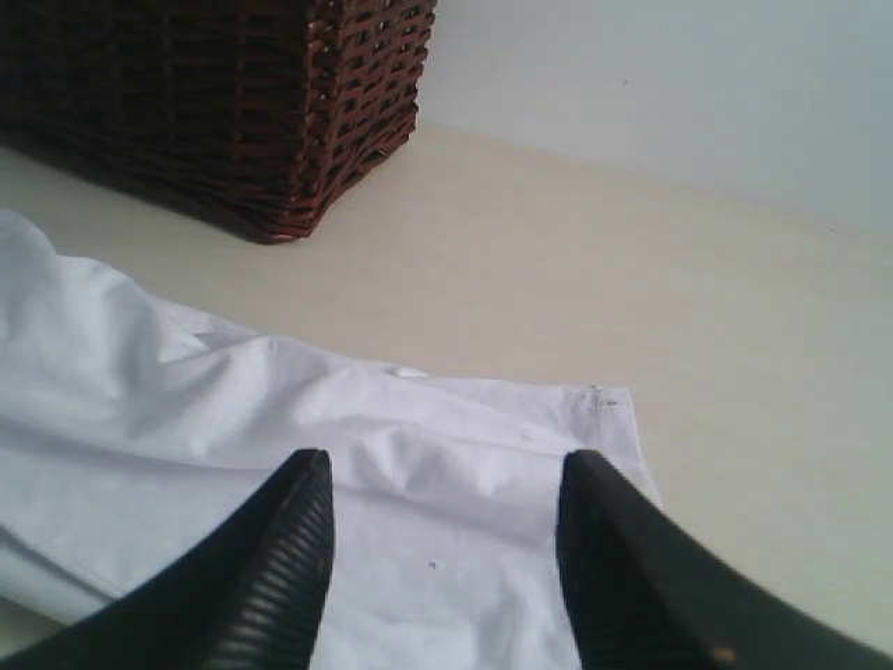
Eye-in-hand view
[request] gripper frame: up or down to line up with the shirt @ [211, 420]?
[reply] The gripper should go down.
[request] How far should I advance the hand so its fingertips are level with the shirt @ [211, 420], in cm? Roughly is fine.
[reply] Approx. 18 centimeters.
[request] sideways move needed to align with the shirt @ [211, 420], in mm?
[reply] I'd say 106 millimeters to the left.
